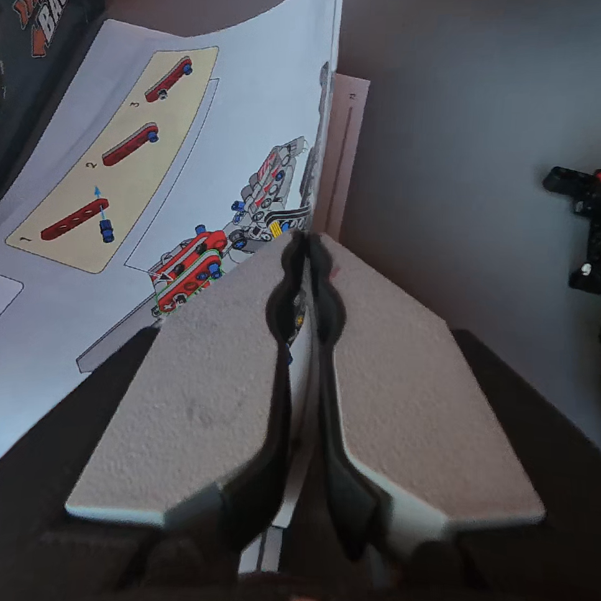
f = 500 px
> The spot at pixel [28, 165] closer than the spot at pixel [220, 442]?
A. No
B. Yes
A
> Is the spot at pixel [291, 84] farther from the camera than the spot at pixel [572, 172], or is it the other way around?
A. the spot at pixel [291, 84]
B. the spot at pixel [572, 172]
B
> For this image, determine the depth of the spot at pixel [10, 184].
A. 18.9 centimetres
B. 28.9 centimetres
A
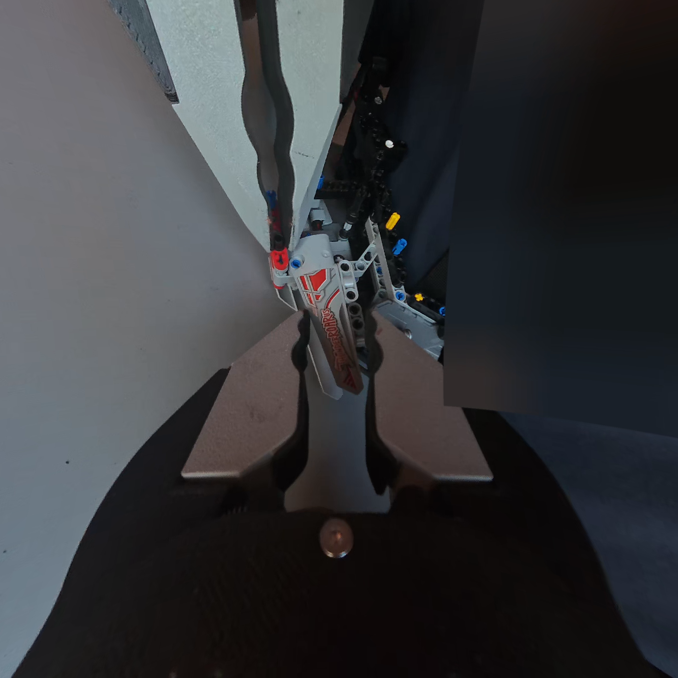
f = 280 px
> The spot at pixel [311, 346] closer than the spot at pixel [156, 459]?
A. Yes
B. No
B
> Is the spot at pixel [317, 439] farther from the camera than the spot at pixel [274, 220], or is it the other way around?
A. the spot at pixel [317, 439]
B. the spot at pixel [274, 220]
A
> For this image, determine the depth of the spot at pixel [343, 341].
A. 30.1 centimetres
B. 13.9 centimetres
B
